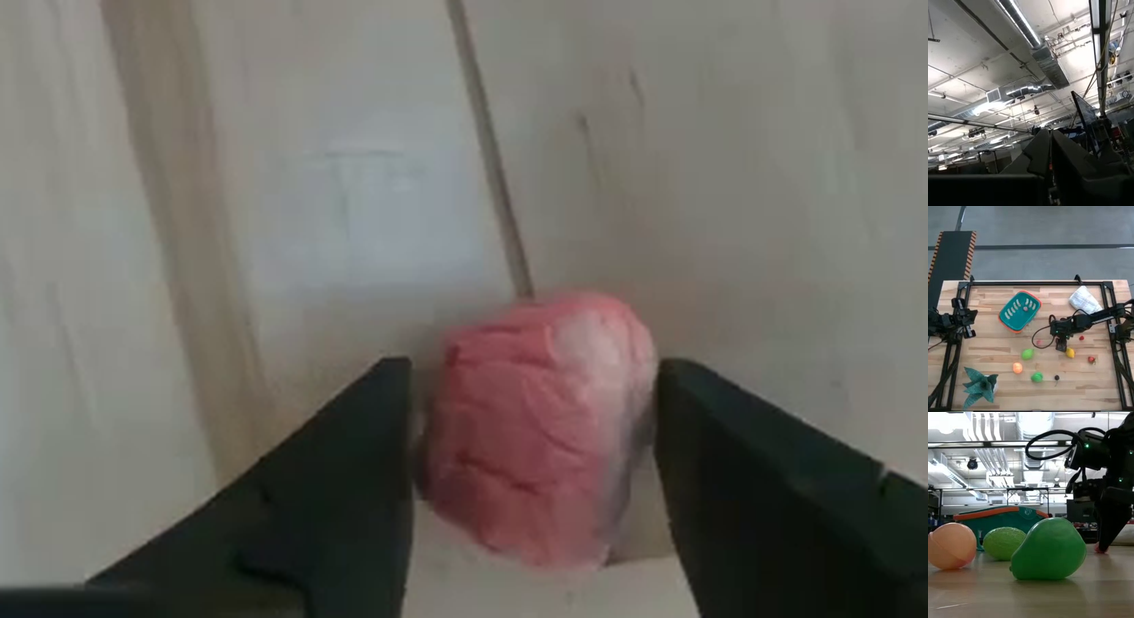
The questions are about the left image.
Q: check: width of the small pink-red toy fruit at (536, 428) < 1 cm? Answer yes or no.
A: no
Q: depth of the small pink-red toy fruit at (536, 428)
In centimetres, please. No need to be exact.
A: around 10 cm
